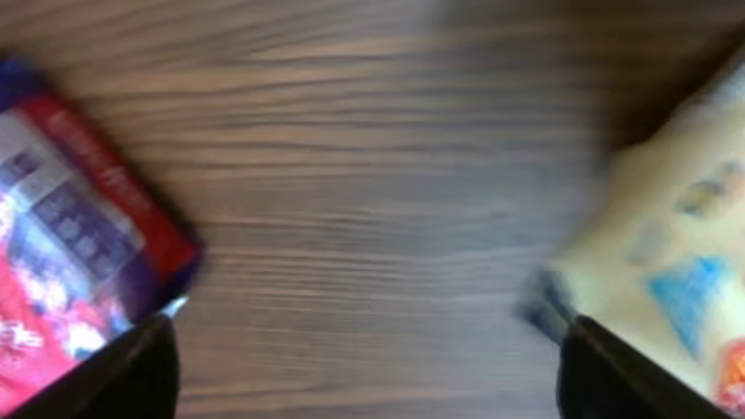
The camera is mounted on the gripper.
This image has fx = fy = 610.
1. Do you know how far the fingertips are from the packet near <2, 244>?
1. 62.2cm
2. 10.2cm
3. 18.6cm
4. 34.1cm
3
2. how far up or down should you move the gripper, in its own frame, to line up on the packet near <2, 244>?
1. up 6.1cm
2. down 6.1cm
2
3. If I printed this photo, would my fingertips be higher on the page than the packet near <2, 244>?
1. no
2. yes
1
